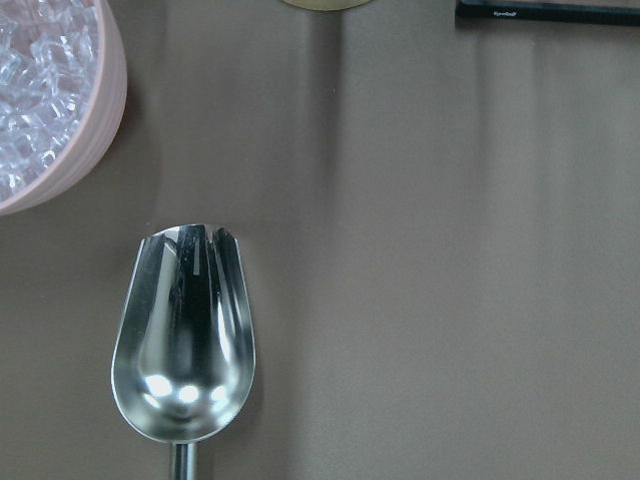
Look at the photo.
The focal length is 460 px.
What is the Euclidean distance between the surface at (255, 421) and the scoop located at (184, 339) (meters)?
0.085 meters

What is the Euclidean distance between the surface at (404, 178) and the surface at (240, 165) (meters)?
0.123 meters

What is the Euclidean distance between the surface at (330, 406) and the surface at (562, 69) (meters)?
0.302 meters

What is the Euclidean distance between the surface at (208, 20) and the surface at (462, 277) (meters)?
0.273 meters

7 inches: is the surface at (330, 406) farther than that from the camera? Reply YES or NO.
YES

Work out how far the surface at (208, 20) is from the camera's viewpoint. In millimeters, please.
355 millimeters

